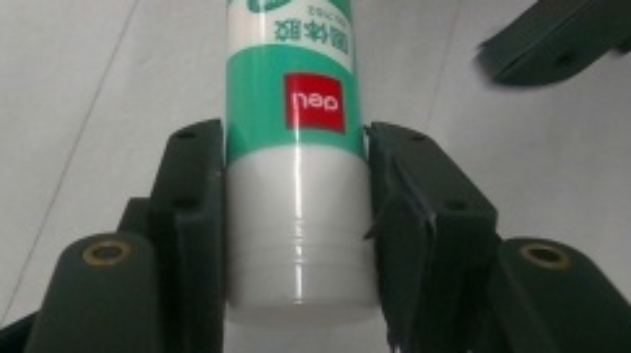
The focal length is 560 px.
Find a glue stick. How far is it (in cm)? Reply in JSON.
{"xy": [299, 260], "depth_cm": 8.3}
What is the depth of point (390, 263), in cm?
8.6
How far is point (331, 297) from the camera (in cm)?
8.2
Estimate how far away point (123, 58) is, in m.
0.159
